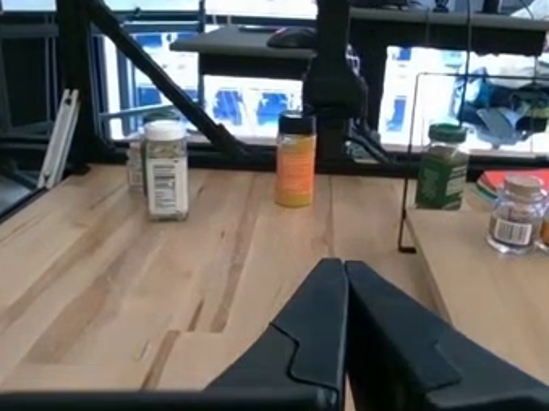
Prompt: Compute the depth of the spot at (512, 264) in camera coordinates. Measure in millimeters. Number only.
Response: 414

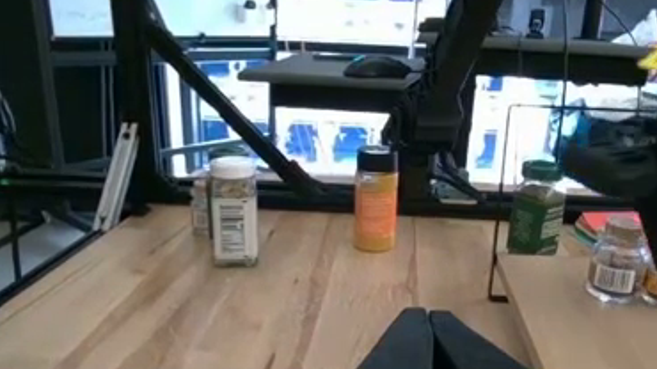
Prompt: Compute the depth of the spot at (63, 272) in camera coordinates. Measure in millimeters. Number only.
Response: 585

